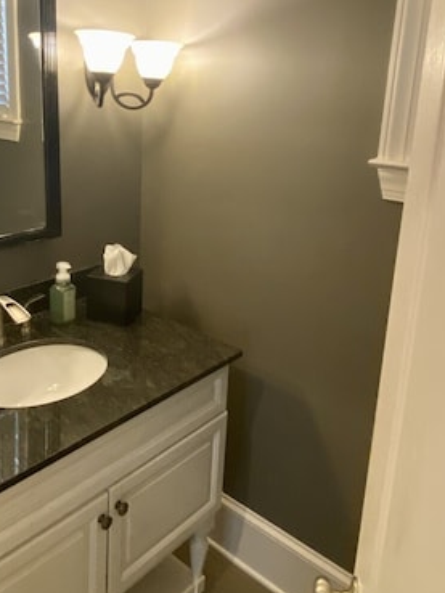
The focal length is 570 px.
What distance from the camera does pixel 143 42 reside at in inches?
59.5

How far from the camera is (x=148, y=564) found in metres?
1.59

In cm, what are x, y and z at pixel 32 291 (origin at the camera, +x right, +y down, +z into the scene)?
(-58, -2, 165)

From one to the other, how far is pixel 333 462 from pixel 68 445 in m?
0.87

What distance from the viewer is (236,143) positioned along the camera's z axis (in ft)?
5.52

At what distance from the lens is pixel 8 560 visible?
116 centimetres

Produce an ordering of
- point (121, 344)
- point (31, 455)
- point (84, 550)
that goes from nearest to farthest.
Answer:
point (31, 455), point (84, 550), point (121, 344)

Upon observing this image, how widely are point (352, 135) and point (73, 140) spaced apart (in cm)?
80

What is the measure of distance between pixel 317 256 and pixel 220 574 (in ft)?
3.70

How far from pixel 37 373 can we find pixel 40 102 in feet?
2.54

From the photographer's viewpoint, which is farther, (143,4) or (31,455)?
(143,4)

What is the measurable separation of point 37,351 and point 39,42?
0.87 meters

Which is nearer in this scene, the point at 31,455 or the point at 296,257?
the point at 31,455

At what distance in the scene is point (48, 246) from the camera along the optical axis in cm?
168

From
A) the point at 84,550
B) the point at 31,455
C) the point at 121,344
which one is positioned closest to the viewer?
the point at 31,455

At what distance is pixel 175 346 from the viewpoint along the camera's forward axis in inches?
64.0

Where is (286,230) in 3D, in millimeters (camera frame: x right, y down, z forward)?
(172, -200, 1666)

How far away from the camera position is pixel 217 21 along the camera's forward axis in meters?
1.60

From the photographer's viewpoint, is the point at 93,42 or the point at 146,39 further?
the point at 146,39

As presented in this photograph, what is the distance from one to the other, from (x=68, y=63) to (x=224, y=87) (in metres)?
0.47

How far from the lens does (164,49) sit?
5.06 feet

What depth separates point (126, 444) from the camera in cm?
137

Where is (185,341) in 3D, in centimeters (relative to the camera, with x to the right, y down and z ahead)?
(-12, 12, 166)
